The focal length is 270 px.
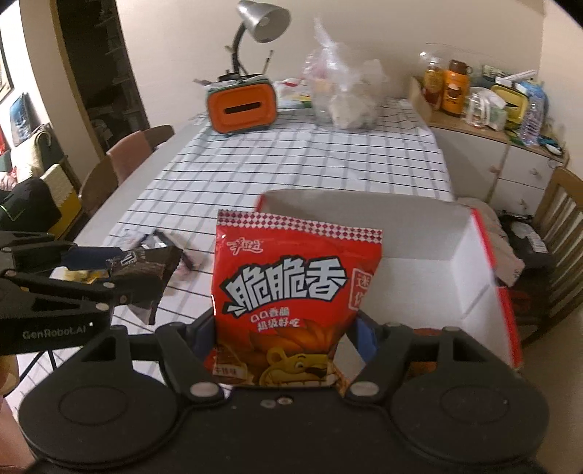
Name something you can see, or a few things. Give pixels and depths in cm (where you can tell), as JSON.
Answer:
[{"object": "red snack bag", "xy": [295, 288], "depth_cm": 12.2}, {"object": "brown pack", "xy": [425, 333]}]

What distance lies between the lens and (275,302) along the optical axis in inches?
4.75

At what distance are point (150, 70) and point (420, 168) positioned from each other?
4.117 ft

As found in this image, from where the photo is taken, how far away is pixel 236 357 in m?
0.118

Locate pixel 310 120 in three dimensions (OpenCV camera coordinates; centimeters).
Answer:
(7.1, -37.2, 72.9)

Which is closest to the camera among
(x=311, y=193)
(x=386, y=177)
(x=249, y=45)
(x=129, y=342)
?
(x=129, y=342)

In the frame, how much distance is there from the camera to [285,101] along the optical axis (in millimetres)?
821

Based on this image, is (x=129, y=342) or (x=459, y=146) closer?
(x=129, y=342)

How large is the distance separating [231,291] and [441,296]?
0.310m

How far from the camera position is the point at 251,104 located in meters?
0.651

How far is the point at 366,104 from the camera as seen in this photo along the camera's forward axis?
0.605 metres

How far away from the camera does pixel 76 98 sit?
1.428m

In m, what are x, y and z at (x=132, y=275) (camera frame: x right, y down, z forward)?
(-0.095, 0.017, 0.148)

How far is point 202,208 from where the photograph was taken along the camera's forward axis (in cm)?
50.4

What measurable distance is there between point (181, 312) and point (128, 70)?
125.75 inches

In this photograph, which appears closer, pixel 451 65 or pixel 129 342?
pixel 129 342

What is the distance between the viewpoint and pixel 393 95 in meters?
0.876

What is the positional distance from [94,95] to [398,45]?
10.882ft
